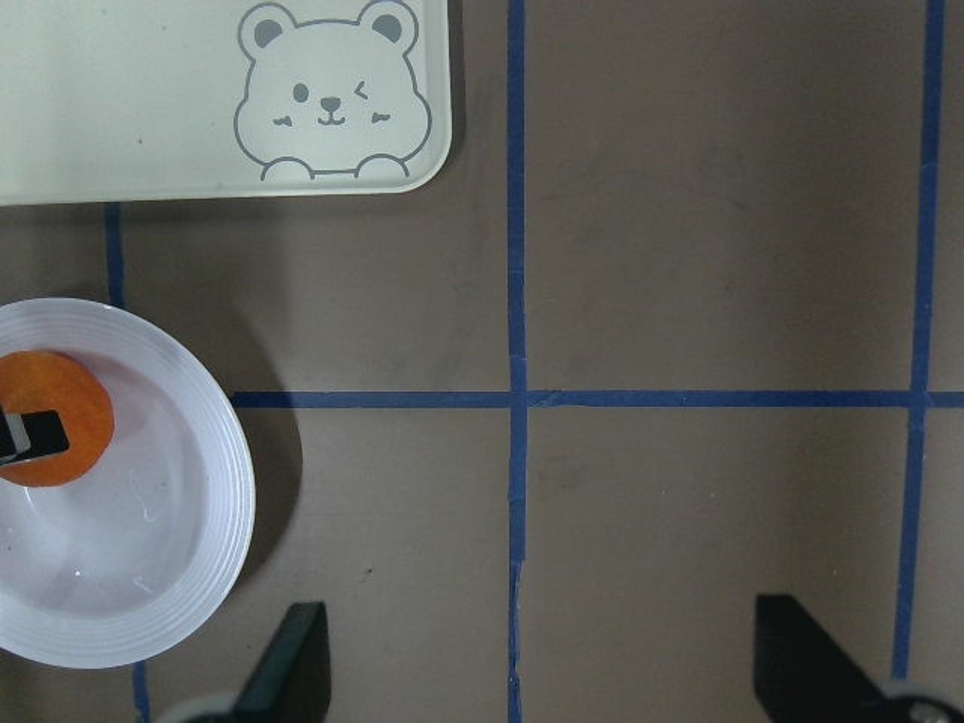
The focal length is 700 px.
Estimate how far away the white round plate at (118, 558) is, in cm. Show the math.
Real size ≈ 21.1 cm
Opposite edges: (127, 314), (127, 663)
Apparent size = 663 − 314 = 349 px
Depth = focal length × real size / apparent size = 700 × 21.1 / 349 = 42.3 cm
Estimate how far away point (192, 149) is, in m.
0.408
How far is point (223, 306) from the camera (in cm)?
41.9
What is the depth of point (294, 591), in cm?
43.6
